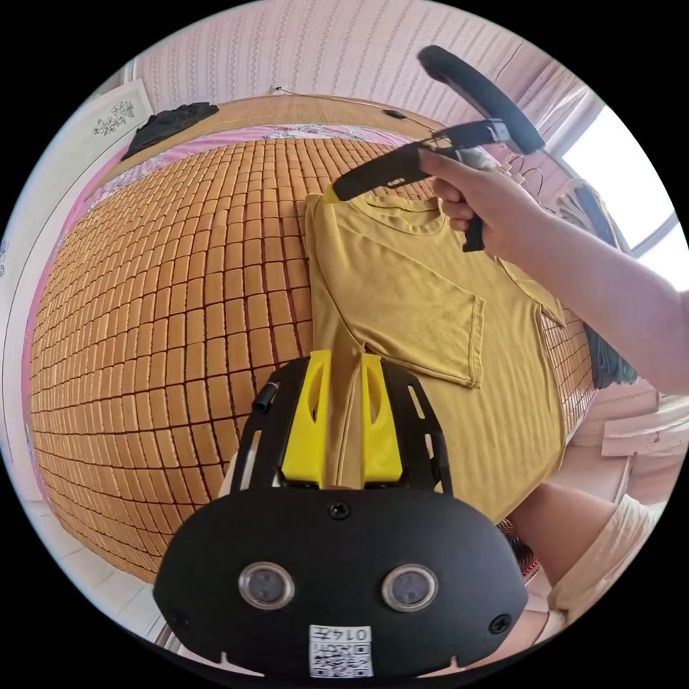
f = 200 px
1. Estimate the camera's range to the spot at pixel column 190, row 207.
0.231 meters
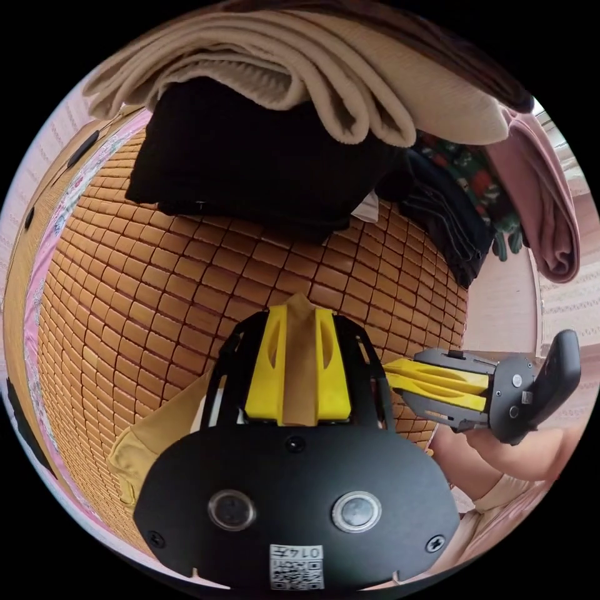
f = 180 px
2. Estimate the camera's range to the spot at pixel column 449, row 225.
0.229 meters
